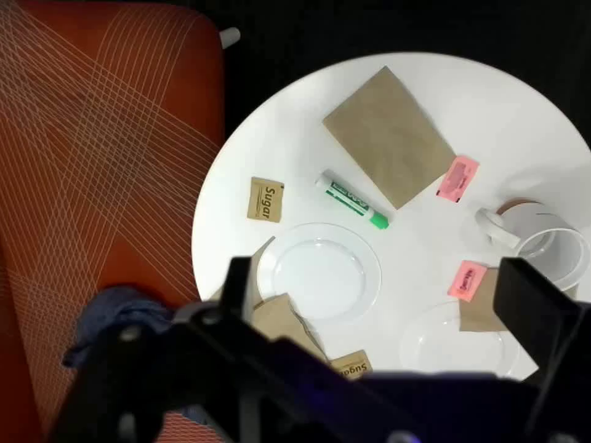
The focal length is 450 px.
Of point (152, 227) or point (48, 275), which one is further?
point (48, 275)

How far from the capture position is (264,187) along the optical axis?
63.7 centimetres

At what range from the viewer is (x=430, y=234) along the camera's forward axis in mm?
657

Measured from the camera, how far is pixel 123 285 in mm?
1025

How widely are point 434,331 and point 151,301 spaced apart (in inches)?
23.88

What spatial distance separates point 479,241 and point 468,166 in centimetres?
11.6

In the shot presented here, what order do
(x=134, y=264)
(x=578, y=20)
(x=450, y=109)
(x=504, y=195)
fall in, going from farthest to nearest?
(x=578, y=20) > (x=134, y=264) > (x=504, y=195) > (x=450, y=109)

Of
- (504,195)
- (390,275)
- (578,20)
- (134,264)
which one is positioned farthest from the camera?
(578,20)

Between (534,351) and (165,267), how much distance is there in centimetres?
93.9

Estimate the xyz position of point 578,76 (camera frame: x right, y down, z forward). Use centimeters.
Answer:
(75.9, -38.9, 122.6)

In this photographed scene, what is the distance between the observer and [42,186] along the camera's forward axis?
950 millimetres

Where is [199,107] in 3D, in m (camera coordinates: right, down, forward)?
(-0.193, -0.230, 0.906)

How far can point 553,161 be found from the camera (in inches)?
23.85

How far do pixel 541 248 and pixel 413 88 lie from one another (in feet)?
0.910

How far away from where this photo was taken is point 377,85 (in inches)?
22.85

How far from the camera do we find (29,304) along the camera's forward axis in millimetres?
1066

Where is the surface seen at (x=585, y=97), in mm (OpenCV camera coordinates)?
(789, -338, 1245)

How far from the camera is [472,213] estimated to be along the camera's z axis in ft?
2.104

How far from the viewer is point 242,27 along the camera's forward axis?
48.01 inches

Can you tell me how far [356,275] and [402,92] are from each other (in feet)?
0.890

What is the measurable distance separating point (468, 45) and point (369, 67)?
0.786m

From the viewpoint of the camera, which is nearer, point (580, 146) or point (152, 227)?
point (580, 146)

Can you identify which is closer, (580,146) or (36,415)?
(580,146)
